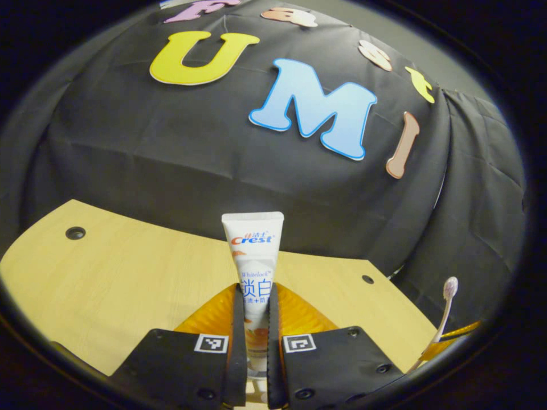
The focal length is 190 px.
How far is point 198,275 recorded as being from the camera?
1.084 feet

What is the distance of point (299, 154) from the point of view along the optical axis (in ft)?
1.65

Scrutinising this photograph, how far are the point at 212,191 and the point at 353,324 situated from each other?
54.5 cm

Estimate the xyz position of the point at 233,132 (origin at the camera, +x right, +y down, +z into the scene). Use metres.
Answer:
(-0.102, -0.219, 0.438)

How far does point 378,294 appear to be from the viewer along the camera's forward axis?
0.48m

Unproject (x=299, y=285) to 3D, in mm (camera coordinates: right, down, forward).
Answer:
(71, 235, 426)

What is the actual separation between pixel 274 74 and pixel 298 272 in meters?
0.66

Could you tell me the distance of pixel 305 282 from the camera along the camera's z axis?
0.45m

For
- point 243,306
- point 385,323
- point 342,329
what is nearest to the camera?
point 342,329

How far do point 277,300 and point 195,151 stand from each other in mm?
450

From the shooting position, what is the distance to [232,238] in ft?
0.32

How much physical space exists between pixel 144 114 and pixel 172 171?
0.704 ft

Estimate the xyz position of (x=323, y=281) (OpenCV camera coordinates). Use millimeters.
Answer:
(151, 252, 478)

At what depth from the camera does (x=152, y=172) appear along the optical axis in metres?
0.41

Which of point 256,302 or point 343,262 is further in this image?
point 343,262

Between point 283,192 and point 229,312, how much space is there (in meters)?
0.46

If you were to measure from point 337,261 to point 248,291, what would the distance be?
2.056ft

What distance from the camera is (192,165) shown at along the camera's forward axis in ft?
1.45

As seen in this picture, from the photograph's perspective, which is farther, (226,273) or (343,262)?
(343,262)

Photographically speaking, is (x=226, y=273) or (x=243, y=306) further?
(x=226, y=273)

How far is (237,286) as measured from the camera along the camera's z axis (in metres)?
0.12

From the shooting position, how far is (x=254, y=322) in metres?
0.10

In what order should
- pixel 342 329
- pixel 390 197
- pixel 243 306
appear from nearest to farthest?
1. pixel 342 329
2. pixel 243 306
3. pixel 390 197
